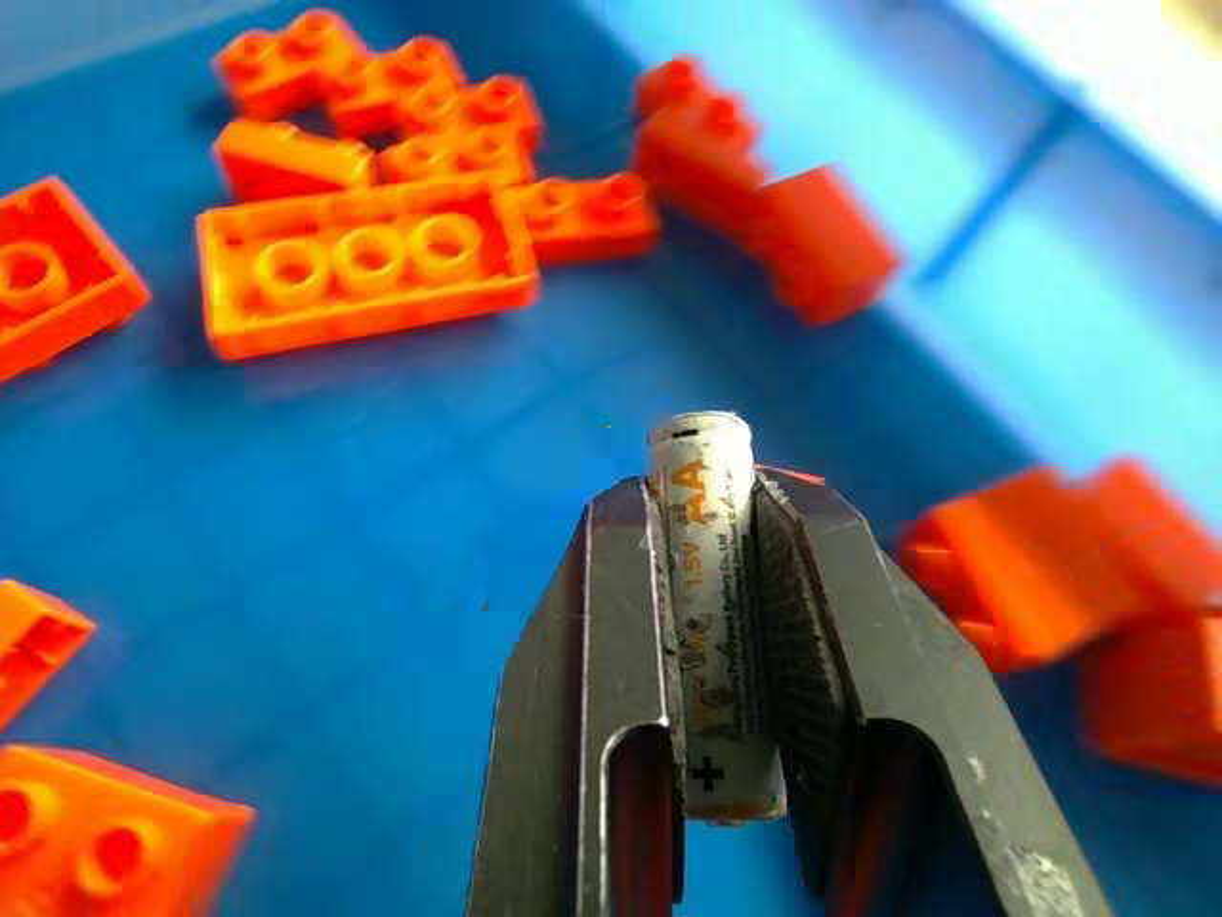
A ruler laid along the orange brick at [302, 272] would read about 6.4 cm.
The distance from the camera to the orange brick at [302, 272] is 15.4 cm.
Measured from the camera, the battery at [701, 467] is 9.0 cm away.
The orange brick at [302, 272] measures 3.1 cm across.
